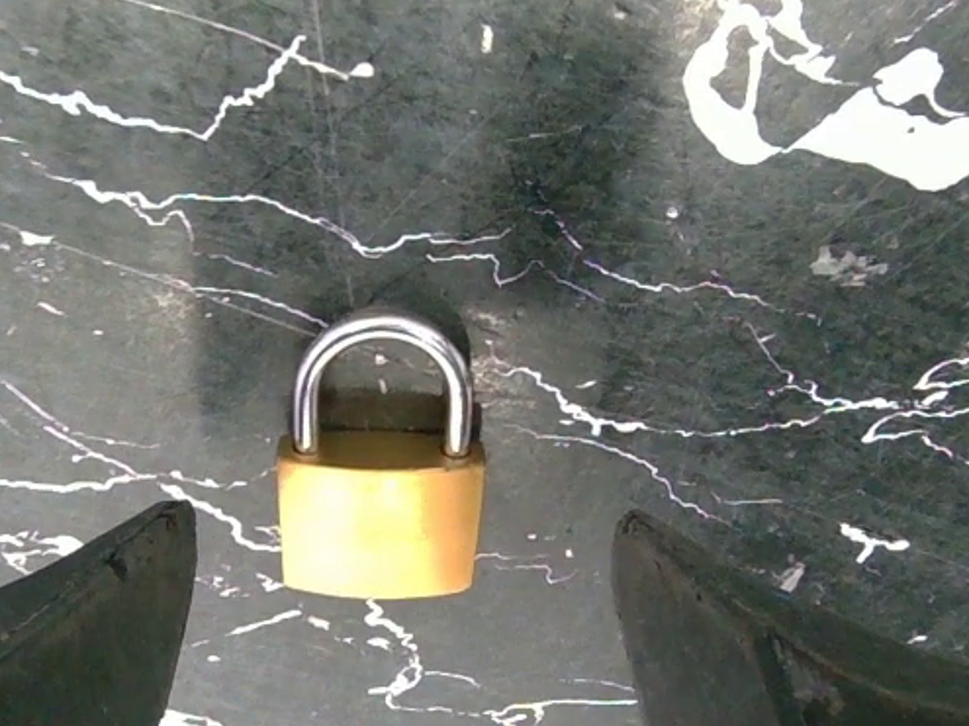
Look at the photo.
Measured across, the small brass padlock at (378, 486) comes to 3.6 cm.
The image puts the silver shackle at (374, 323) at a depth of 13.8 cm.
